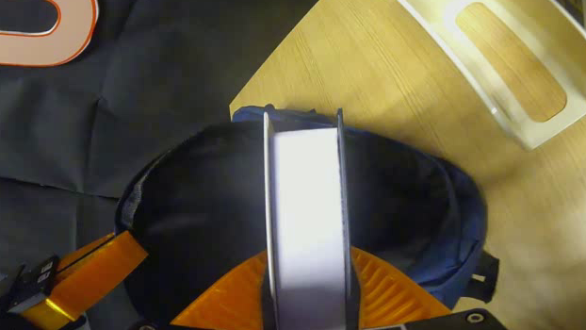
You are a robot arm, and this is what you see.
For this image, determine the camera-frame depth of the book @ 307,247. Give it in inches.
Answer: 4.6 inches
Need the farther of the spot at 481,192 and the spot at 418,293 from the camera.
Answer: The spot at 481,192
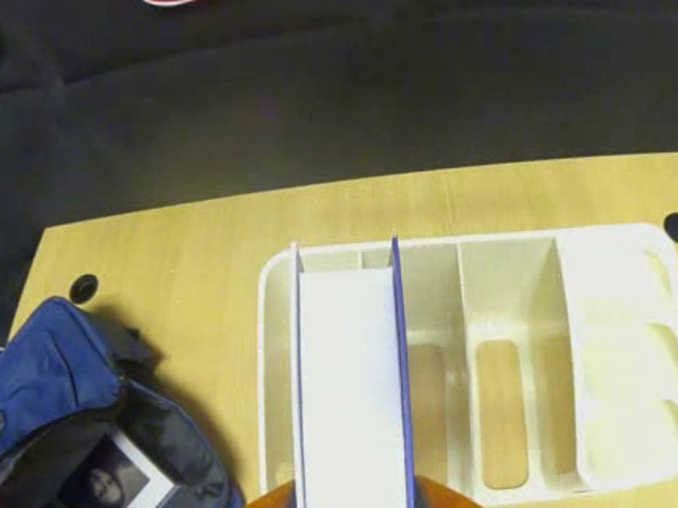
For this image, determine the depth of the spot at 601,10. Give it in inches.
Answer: 14.2 inches
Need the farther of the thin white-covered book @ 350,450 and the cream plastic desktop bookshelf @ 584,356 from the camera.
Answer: The cream plastic desktop bookshelf
